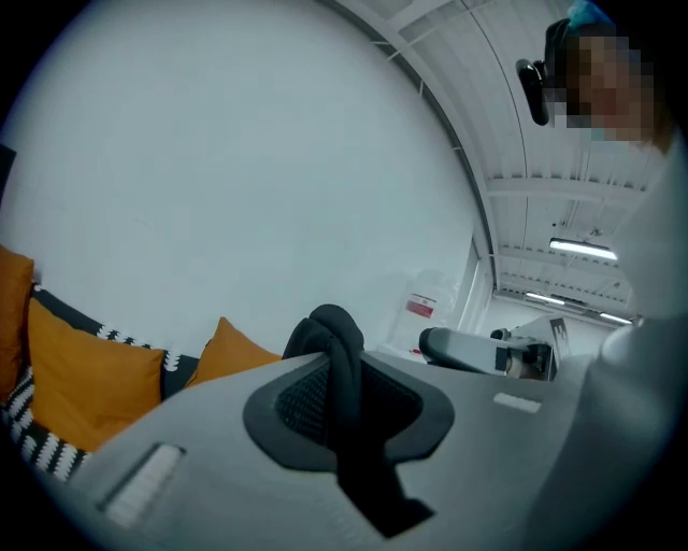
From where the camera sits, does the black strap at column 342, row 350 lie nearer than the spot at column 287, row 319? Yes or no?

Yes.

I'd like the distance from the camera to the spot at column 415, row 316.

It's 84.5 centimetres away.

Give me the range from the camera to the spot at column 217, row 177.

Looks like 40.4 centimetres.

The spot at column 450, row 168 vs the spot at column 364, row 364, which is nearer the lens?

Closer: the spot at column 364, row 364

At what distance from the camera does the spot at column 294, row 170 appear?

Somewhere near 54.1 centimetres.

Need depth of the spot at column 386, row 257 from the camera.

Roughly 87.8 centimetres from the viewpoint.

